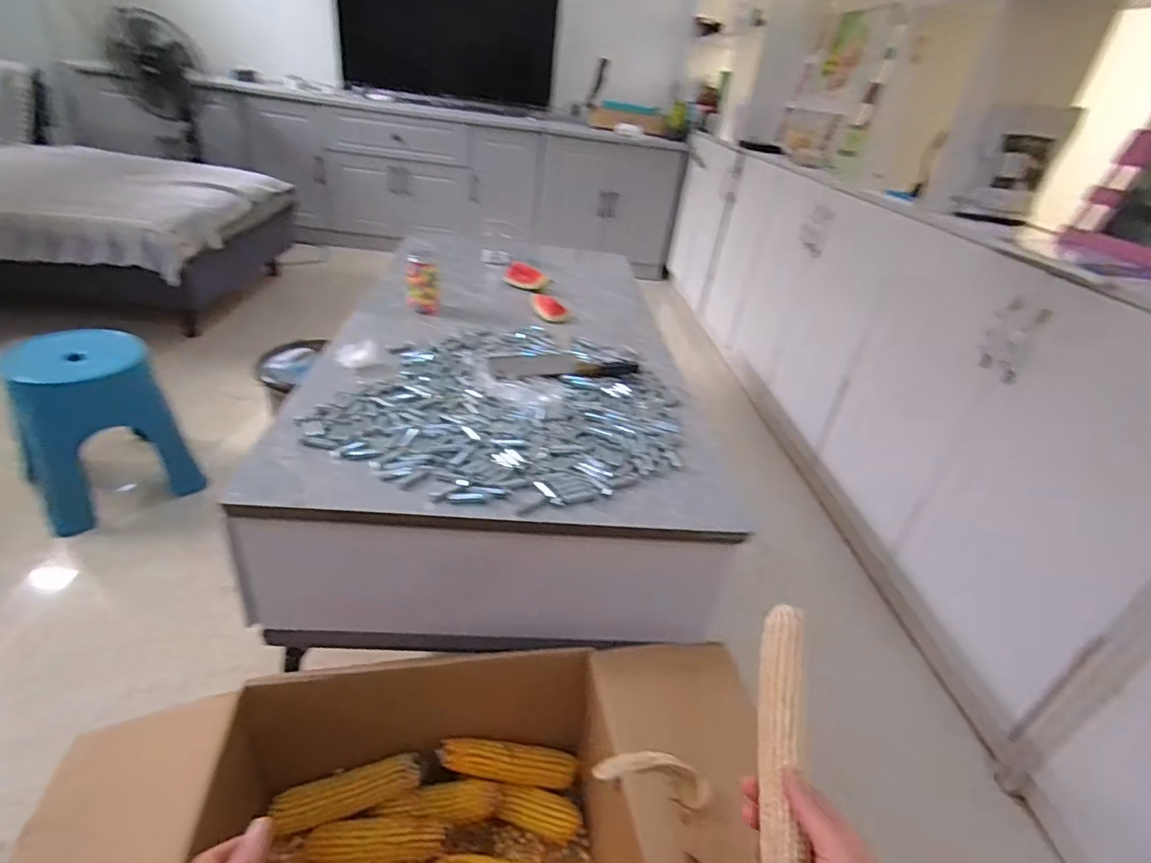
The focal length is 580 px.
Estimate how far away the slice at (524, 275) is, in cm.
151.5
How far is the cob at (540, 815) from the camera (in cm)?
83.5
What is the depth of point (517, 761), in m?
0.832
